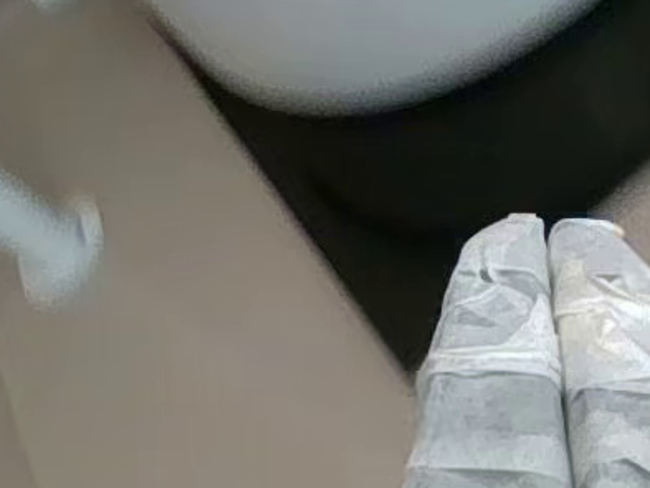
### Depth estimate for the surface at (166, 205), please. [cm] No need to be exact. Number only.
57

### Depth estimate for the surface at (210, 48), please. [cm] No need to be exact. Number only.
51

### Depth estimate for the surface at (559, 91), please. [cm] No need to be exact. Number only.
46

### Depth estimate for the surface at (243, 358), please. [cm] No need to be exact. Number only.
49

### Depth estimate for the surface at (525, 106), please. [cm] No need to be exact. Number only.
46

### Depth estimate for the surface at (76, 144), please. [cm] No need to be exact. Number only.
65

